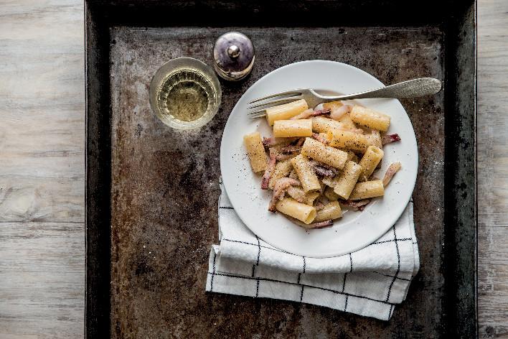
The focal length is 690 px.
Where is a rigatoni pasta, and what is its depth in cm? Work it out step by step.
Pixel: (321, 160)
Endpoints: (254, 170), (399, 138)
Size in pixels = sqrt((399 - 254)^2 + (170 - 138)^2) = 148 px
Physical size ≈ 15.5 cm
Depth = focal length * physical size / size in pixels = 690 * 15.5 / 148 = 72.3 cm
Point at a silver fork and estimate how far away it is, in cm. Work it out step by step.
Pixel: (318, 99)
Endpoints: (249, 103), (440, 85)
Size in pixels = sqrt((440 - 249)^2 + (103 - 85)^2) = 192 px
Physical size ≈ 20.0 cm
Depth = focal length * physical size / size in pixels = 690 * 20.0 / 192 = 71.9 cm
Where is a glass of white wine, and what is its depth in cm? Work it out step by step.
Pixel: (185, 93)
Endpoints: (167, 62), (203, 125)
Size in pixels = sqrt((203 - 167)^2 + (125 - 62)^2) = 73 px
Physical size ≈ 7.8 cm
Depth = focal length * physical size / size in pixels = 690 * 7.8 / 73 = 73.7 cm
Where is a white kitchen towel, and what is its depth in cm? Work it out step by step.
Pixel: (315, 276)
Endpoints: (209, 260), (412, 276)
Size in pixels = sqrt((412 - 209)^2 + (276 - 260)^2) = 204 px
Physical size ≈ 22.0 cm
Depth = focal length * physical size / size in pixels = 690 * 22.0 / 204 = 74.4 cm
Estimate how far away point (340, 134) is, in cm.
71.2
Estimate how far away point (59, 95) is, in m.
0.788
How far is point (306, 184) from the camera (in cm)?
71.0
